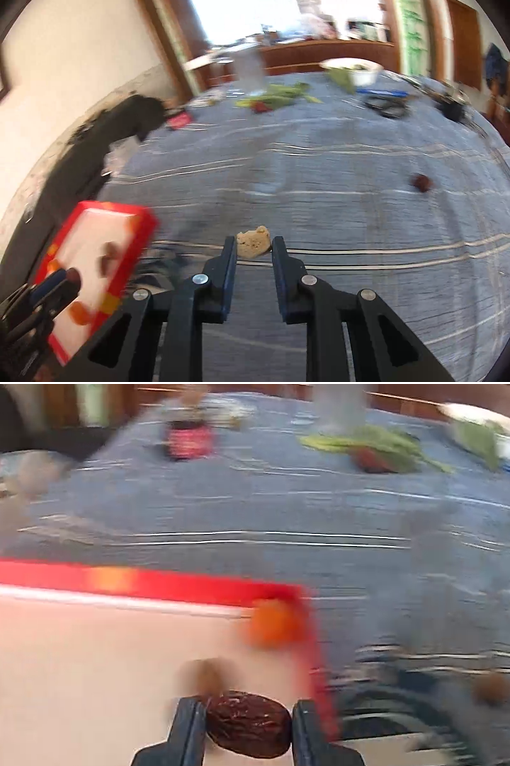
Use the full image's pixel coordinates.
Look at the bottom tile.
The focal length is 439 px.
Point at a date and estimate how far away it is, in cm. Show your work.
Location: (249, 733)
Opposite edges: (241, 755), (254, 694)
Span in the image = √((254 - 241)² + (755 - 694)²) = 62 px
Physical span ≈ 1.8 cm
Distance = focal length · physical span / span in the image = 439 · 1.8 / 62 = 12.7 cm
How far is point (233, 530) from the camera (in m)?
0.37
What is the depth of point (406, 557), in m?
0.35
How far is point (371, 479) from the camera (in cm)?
45.2
